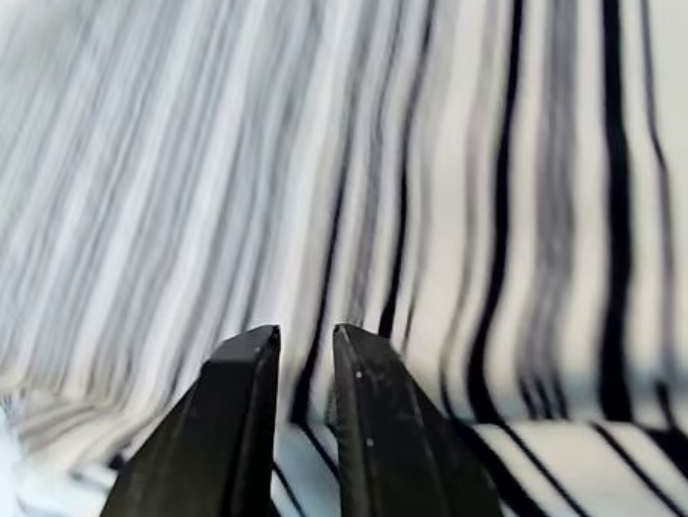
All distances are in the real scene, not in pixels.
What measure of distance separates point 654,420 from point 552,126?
6.3 centimetres

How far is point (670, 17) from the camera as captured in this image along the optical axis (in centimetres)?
10.4

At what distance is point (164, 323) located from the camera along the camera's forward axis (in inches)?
5.64

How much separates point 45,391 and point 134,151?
11.3cm

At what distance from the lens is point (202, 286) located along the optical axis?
5.74 inches

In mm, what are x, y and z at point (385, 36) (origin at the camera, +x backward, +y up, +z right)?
(-148, 66, 12)

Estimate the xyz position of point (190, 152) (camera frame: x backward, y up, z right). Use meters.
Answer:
(-0.184, 0.041, -0.061)

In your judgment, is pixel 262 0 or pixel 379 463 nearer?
pixel 379 463

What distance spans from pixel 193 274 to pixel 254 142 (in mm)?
50

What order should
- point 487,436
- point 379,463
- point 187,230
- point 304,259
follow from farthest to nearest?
point 187,230 > point 304,259 > point 487,436 > point 379,463

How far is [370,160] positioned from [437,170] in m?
0.02

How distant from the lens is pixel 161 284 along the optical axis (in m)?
0.16

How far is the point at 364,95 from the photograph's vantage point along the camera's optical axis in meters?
0.14

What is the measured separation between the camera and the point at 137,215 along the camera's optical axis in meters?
0.19

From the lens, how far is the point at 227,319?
0.13m

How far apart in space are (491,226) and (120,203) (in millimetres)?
164

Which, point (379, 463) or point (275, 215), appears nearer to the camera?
point (379, 463)

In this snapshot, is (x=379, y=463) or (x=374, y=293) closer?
(x=379, y=463)

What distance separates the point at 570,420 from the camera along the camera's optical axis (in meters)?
0.08

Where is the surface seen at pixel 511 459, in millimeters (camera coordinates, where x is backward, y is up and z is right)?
(-80, -36, 30)

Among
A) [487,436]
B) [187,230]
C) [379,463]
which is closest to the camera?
[379,463]

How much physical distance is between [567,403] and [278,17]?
16.9cm

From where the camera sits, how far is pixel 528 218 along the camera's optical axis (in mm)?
98
